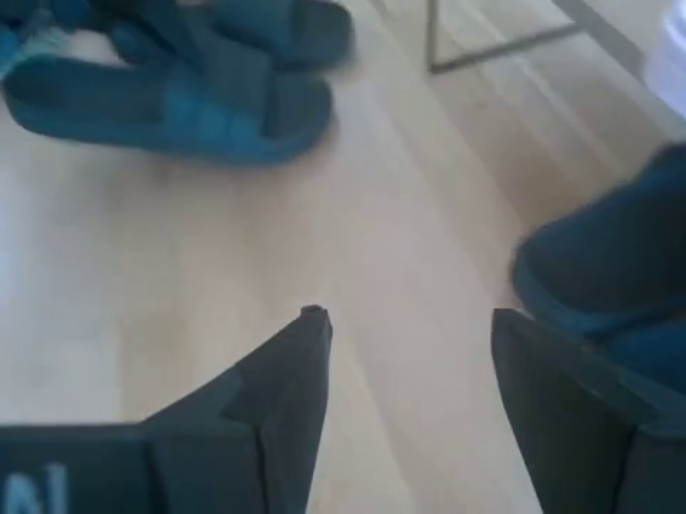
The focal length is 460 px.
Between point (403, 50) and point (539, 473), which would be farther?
point (403, 50)

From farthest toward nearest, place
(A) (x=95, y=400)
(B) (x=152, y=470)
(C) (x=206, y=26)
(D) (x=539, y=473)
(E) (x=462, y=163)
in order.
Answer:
(C) (x=206, y=26) → (E) (x=462, y=163) → (A) (x=95, y=400) → (D) (x=539, y=473) → (B) (x=152, y=470)

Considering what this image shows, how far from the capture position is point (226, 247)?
1.112 ft

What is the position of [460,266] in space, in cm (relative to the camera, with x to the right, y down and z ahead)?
(7.8, 0.6, 30.4)

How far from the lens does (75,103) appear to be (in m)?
0.33

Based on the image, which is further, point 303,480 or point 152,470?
point 303,480

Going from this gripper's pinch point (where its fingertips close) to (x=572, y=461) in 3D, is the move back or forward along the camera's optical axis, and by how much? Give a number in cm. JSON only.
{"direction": "back", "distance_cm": 3.7}

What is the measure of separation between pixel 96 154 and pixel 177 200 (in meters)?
0.10

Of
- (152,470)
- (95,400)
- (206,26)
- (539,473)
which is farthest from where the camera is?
(206,26)

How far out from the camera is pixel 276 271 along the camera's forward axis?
32.2cm

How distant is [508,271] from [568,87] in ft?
0.62

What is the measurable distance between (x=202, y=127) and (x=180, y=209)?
6.4 cm

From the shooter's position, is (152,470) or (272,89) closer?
(152,470)

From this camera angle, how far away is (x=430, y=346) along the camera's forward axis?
0.28 meters

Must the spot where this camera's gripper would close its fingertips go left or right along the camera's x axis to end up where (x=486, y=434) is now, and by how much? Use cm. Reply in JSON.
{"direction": "right", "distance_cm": 6.0}

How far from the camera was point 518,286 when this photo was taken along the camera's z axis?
27.8cm

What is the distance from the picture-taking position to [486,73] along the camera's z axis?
0.40 metres

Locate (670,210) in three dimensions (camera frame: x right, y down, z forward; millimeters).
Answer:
(213, -30, 286)

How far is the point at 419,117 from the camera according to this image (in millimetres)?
381

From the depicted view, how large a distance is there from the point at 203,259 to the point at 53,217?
138 mm

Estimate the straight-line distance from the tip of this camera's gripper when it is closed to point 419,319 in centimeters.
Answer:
18.4

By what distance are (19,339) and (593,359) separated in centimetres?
35.7

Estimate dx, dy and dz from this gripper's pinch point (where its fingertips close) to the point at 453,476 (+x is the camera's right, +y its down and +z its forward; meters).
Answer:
(0.040, 0.096, 0.131)

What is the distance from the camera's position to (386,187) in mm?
348

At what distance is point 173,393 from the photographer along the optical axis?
28.6 cm

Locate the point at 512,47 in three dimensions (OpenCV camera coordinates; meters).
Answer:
(0.154, -0.190, 0.412)

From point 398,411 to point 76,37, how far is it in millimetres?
516
